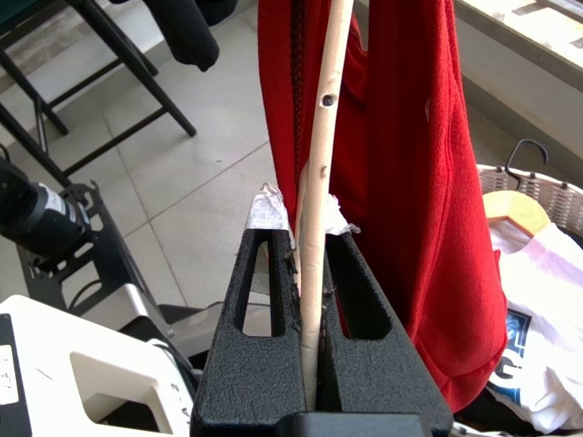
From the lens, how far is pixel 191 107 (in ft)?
4.581

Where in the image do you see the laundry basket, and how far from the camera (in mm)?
[579, 197], 589 mm

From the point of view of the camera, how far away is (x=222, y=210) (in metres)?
1.168

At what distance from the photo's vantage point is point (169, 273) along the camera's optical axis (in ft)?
3.695

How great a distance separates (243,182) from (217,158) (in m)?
0.130

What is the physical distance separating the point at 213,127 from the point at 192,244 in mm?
386

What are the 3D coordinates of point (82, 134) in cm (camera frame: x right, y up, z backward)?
(-72.9, 29.4, -147.7)

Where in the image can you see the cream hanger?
(318, 162)

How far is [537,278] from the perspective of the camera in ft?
1.813

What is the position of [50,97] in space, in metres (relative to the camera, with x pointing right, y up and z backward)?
(-0.835, 0.419, -1.456)

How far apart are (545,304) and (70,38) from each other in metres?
1.522

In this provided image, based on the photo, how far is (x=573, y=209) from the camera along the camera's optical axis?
60.5 centimetres

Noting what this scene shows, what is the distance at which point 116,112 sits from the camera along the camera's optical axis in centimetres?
147.8

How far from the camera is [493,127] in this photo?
3.458 feet

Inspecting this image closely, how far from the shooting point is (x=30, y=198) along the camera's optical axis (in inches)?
20.98

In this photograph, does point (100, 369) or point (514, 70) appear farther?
point (514, 70)

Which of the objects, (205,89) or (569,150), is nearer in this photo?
(569,150)

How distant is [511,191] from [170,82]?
3.959 feet

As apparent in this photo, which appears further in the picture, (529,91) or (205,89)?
(205,89)
